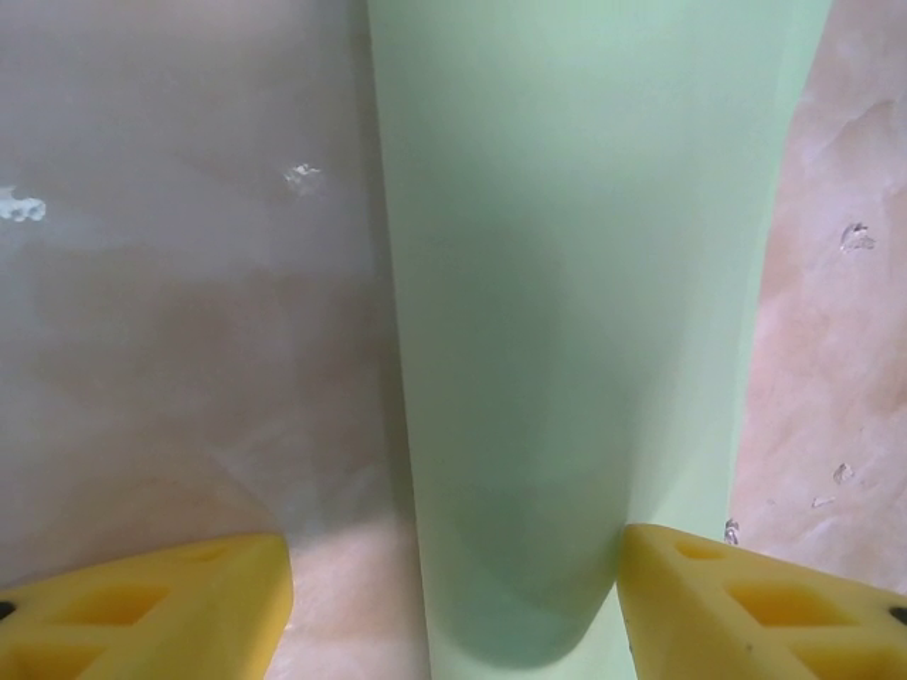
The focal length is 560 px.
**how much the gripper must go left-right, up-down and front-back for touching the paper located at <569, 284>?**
right by 18 mm, up by 43 mm and forward by 11 mm

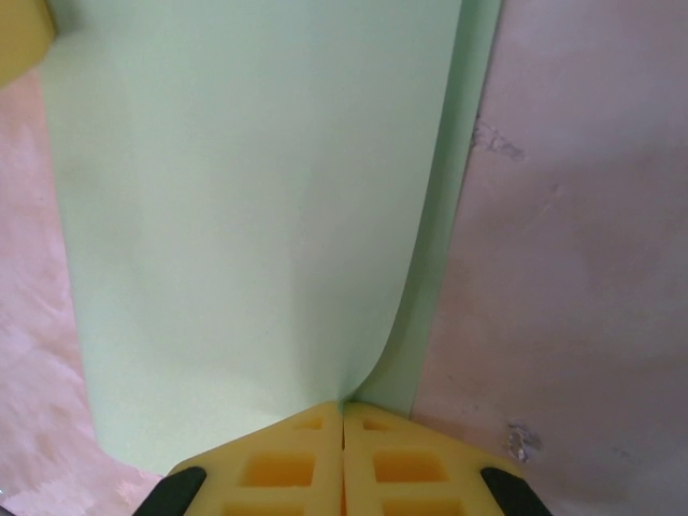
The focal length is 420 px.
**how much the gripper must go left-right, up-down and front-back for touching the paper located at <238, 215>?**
left by 22 mm, up by 44 mm and forward by 11 mm

